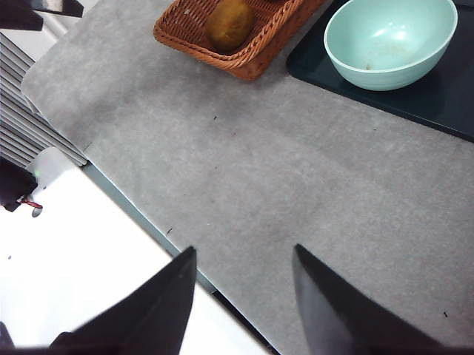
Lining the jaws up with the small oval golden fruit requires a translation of 1.7cm left and 10.0cm up.
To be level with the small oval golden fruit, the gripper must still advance 37.4cm.
